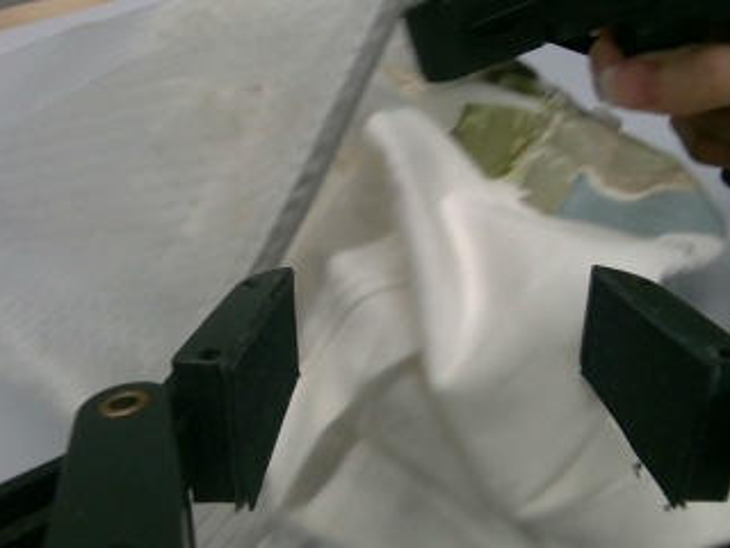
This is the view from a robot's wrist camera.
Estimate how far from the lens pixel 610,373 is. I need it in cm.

9.1cm or so.

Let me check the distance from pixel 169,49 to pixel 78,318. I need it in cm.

23.0cm

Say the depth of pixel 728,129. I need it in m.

Around 0.185m.

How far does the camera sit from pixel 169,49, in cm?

Looks like 35.6cm.

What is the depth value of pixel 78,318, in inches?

It's roughly 8.3in from the lens.

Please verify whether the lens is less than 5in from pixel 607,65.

nope

